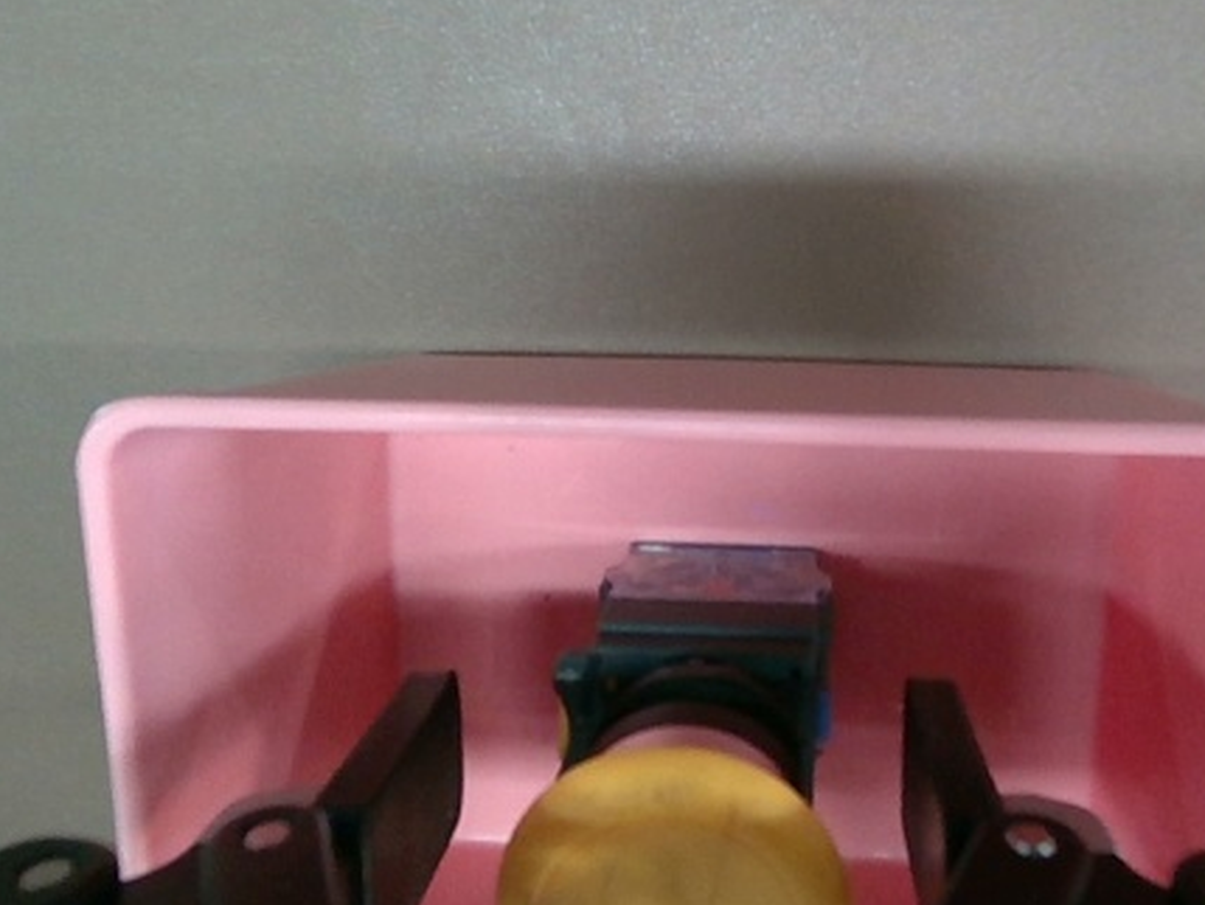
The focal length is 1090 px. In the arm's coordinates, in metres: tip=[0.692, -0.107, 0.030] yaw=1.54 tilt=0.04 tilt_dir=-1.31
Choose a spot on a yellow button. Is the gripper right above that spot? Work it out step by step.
Yellow button: pixel (672, 886)
Spot straight below the gripper: (688, 731)
Error right in the image: about 0.003 m
Error up in the image: about 0.008 m (measured in the arm's xy plane; from this camera angle, the point appears below the landing spot)
Image right, in the arm's axes = (cos(yaw), sin(yaw)) = (cos(1.54), sin(1.54)) = (0.031, 1.000)
Image up, in the arm's axes = (-sin(yaw), cos(yaw)) = (-1.000, 0.031)
Move = error right * image right + error up * image up = 0.003 * (0.031, 1.000) + 0.008 * (-1.000, 0.031) = (-0.008, 0.003) m
Target = tip + move = (0.692, -0.107) + (-0.008, 0.003) = (0.684, -0.104) m
Distance to move = sqrt((-0.008)^2 + 0.003^2) = 0.009 m
Lined up (within 0.02 m)? 0.009 < 0.02, so yes
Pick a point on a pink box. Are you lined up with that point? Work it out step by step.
Pink box: pixel (723, 434)
Spot straight below the gripper: (688, 731)
Error right in the image: about 0.008 m
Error up in the image: about 0.054 m
Image right, in the arm's axes = (cos(yaw), sin(yaw)) = (cos(1.54), sin(1.54)) = (0.031, 1.000)
Image up, in the arm's axes = (-sin(yaw), cos(yaw)) = (-1.000, 0.031)
Move = error right * image right + error up * image up = 0.008 * (0.031, 1.000) + 0.054 * (-1.000, 0.031) = (-0.054, 0.010) m
Target = tip + move = (0.692, -0.107) + (-0.054, 0.010) = (0.638, -0.097) m
Distance to move = sqrt((-0.054)^2 + 0.010^2) = 0.055 m
Lined up (within 0.02 m)? 0.055 >= 0.02, so no
